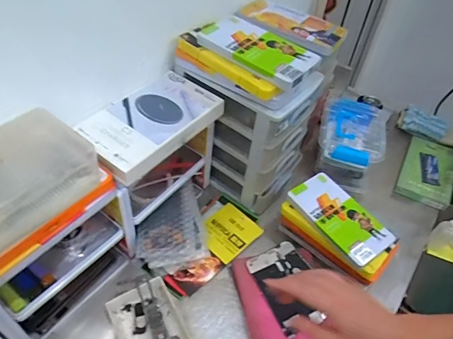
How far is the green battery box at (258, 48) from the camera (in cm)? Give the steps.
Endpoints: (205, 25), (307, 75)
Real size ≈ 17.6 cm
Size in pixels = sqrt((307 - 205)^2 + (75 - 25)^2) = 114 px
Focal length ≈ 380 px
Distance from the camera = focal length * real size / size in pixels = 380 * 17.6 / 114 = 58.7 cm
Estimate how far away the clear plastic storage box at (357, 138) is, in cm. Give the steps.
Endpoints: (362, 95), (349, 192)
Real size ≈ 21.1 cm
Size in pixels = sqrt((362 - 349)^2 + (192 - 95)^2) = 98 px
Distance from the camera = focal length * real size / size in pixels = 380 * 21.1 / 98 = 81.8 cm
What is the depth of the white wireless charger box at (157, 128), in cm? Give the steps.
Endpoints: (99, 160), (205, 89)
Real size ≈ 19.6 cm
Size in pixels = sqrt((205 - 99)^2 + (160 - 89)^2) = 128 px
Distance from the camera = focal length * real size / size in pixels = 380 * 19.6 / 128 = 58.2 cm
